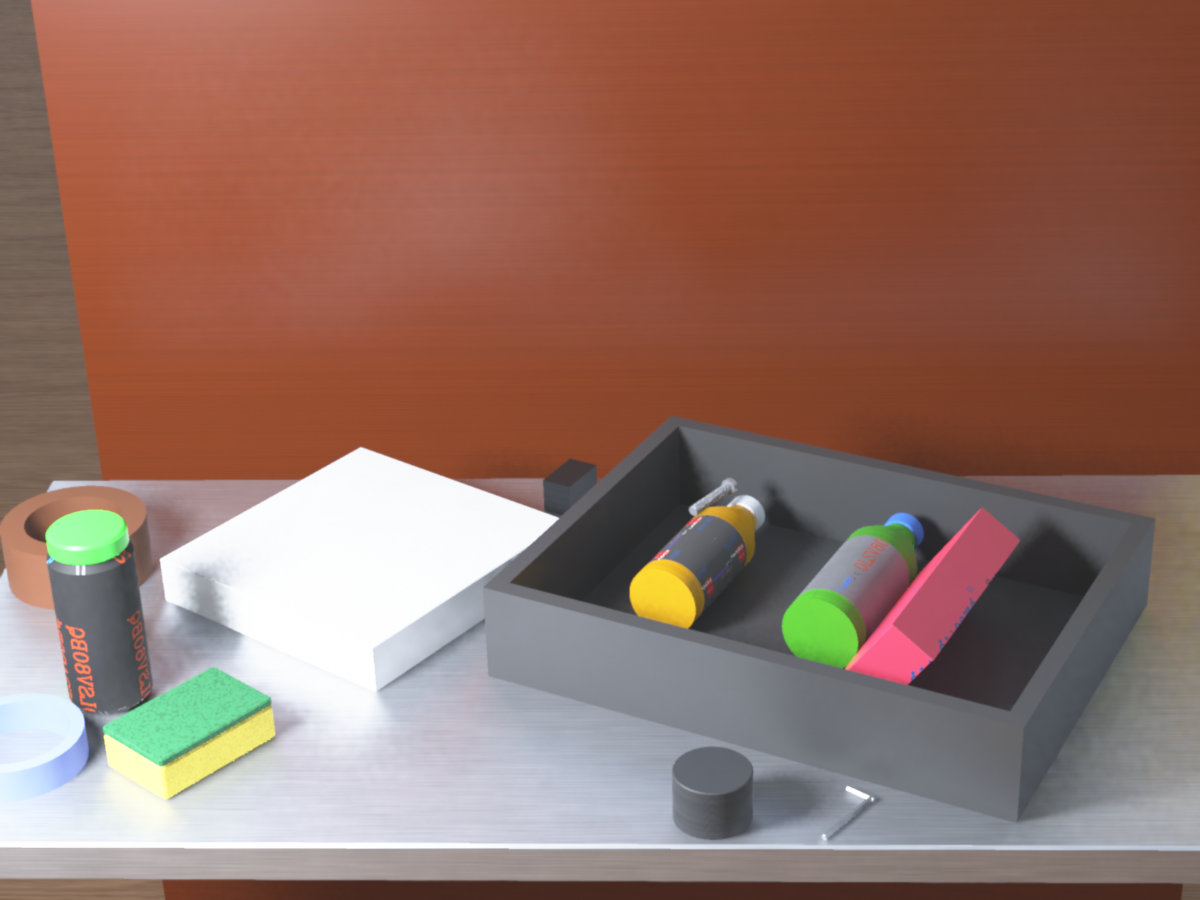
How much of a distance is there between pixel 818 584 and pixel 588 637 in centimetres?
17.4

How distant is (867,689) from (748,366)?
61.0 centimetres

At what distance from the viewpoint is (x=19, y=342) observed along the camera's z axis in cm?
375.3

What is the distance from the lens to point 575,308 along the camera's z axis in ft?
6.594

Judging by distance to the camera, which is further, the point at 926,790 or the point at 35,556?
the point at 35,556

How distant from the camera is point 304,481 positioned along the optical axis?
1.820 m

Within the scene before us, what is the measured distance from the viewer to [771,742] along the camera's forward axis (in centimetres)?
152.5

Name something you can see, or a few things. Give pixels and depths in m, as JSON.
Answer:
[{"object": "box", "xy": [355, 565], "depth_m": 1.698}, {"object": "hex key", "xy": [853, 812], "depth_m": 1.464}]

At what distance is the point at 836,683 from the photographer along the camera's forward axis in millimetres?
1477

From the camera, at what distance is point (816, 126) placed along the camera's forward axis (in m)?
1.921

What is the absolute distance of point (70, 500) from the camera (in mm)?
1787

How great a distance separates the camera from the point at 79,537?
1.543m

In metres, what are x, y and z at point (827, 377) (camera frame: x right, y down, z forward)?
(0.207, -0.066, 2.031)

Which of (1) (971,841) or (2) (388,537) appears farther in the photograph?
(2) (388,537)

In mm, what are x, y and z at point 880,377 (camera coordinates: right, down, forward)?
(254, -66, 2029)

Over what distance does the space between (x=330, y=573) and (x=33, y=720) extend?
245 mm

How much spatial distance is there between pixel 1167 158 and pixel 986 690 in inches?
22.77

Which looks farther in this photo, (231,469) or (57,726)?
(231,469)
